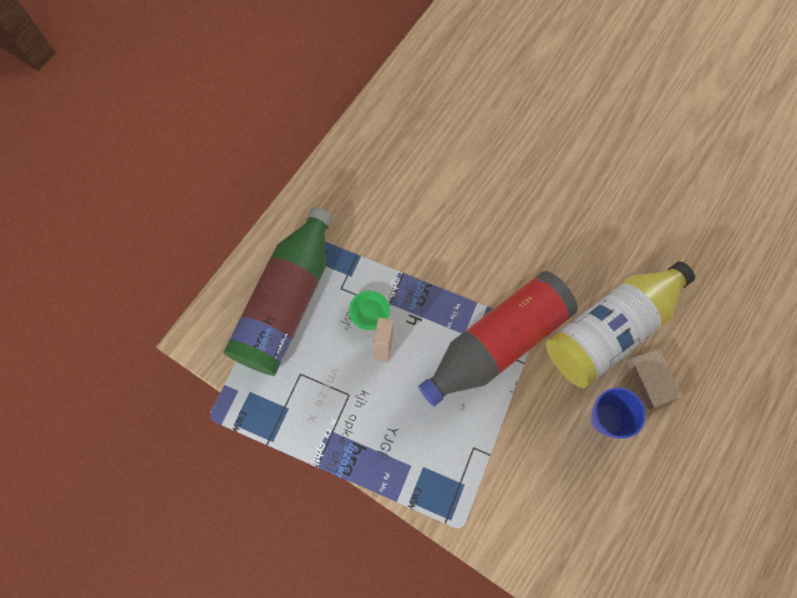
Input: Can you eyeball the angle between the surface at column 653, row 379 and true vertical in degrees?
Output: 90
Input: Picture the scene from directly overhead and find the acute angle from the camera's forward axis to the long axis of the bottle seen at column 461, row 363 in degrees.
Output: 49
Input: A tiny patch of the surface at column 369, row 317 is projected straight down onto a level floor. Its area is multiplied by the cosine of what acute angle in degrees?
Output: 1
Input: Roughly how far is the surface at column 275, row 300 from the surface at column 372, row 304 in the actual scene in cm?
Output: 13
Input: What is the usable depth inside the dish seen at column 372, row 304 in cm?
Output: 1
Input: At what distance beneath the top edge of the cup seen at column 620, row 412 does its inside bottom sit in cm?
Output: 5
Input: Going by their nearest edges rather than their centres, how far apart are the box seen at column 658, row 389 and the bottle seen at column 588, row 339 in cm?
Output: 1
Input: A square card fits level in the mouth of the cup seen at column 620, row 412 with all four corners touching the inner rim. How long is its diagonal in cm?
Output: 5
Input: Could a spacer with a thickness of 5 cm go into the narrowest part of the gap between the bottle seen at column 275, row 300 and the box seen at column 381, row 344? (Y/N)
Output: Y
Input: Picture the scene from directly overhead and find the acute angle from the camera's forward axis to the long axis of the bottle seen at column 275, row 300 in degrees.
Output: 19
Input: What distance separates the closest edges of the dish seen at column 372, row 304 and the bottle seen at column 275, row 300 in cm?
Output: 4
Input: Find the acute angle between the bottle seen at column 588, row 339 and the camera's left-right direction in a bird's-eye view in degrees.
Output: 37
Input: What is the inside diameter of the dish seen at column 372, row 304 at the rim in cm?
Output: 4
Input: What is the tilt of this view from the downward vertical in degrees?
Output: 18
